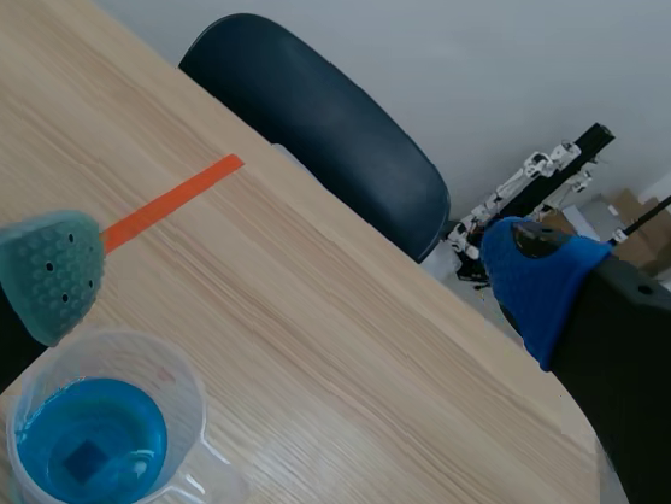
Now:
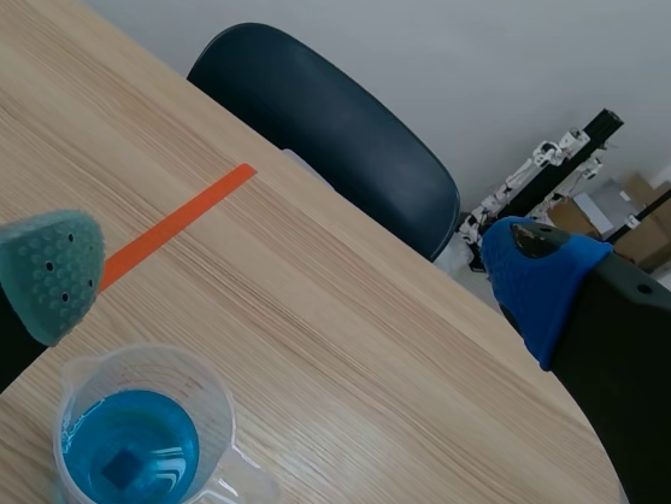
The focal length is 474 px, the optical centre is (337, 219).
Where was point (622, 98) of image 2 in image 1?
[614, 113]
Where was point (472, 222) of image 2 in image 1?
[462, 230]
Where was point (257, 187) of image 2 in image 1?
[244, 179]
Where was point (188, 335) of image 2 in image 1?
[164, 325]
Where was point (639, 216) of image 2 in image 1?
[626, 231]
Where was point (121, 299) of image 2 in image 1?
hidden
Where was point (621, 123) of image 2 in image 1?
[612, 137]
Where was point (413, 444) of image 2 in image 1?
[393, 447]
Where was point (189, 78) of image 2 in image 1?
[181, 67]
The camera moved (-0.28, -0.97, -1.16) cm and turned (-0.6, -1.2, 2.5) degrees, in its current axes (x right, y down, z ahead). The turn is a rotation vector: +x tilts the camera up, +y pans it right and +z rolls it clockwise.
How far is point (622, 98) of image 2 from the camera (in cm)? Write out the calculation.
Match in image 1: (614, 113)
Lens distortion: small
With the camera's turn undone = (614, 113) rotated by (0.6, 1.2, -2.5) degrees = (623, 94)
Disparity in y = 94 − 98 = -4 px, too small to triangulate
Estimated depth ≈ 170.3 cm
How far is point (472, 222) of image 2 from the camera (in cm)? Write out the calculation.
Match in image 1: (462, 230)
Lens distortion: small
With the camera's turn undone = (462, 230) rotated by (0.6, 1.2, -2.5) degrees = (473, 219)
Disparity in y = 219 − 222 = -3 px, too small to triangulate
Estimated depth ≈ 186.2 cm
